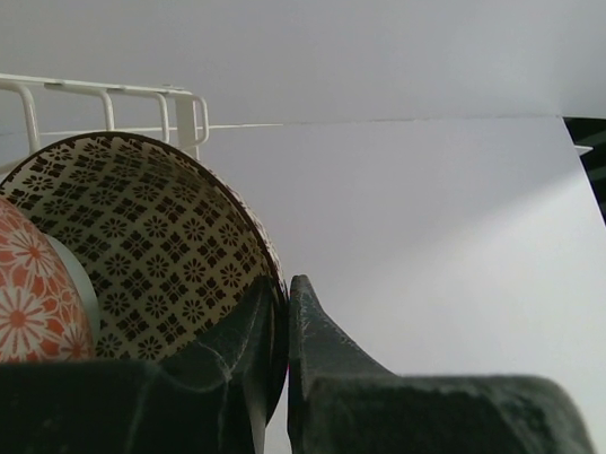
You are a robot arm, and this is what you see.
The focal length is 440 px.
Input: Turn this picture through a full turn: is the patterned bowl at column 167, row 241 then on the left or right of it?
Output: left
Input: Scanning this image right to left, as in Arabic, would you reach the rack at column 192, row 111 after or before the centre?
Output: after
